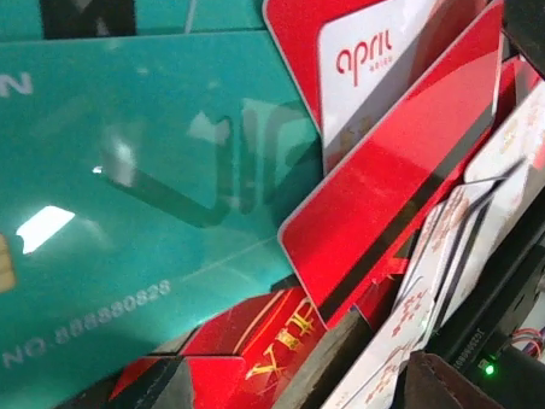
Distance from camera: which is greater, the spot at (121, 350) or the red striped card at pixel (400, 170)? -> The red striped card at pixel (400, 170)
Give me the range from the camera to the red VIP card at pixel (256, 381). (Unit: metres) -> 0.131 metres
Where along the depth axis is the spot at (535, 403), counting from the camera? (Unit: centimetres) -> 25.3 centimetres
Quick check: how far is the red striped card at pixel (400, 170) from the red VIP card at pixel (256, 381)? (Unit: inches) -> 2.8 inches
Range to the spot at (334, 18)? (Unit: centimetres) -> 8.9 centimetres
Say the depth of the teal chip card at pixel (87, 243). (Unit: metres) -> 0.074 metres
